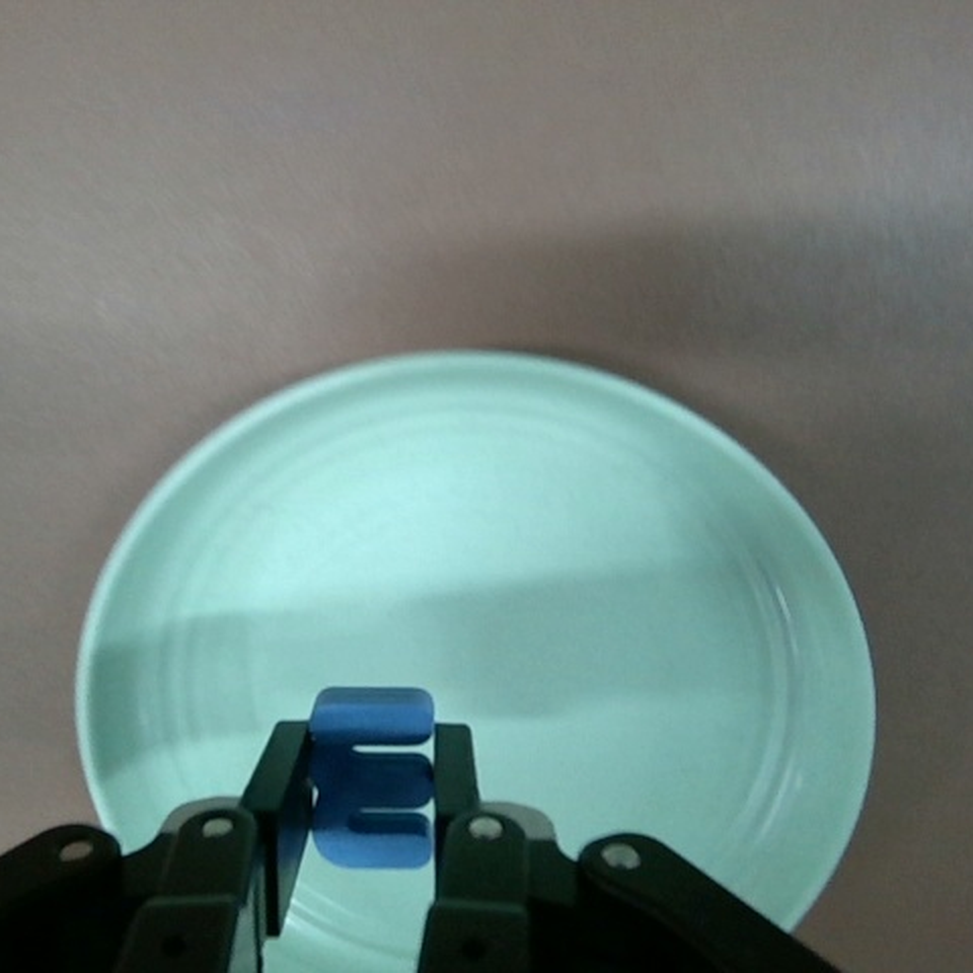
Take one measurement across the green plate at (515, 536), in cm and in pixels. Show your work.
Actual size ≈ 18.7 cm
Edge pixels: (102, 574), (869, 666)
Apparent size = √((869 − 102)² + (666 − 574)²) = 772 px
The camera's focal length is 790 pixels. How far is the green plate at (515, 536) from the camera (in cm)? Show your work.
Distance = focal length × actual size ÷ apparent size = 790 × 18.7 ÷ 772 = 19.1 cm
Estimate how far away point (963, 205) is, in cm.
18.7
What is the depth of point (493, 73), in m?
0.186
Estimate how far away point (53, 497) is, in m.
0.218
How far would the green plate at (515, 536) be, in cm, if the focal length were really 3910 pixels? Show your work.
Distance = focal length × actual size ÷ apparent size = 3910 × 18.7 ÷ 772 = 94.7 cm
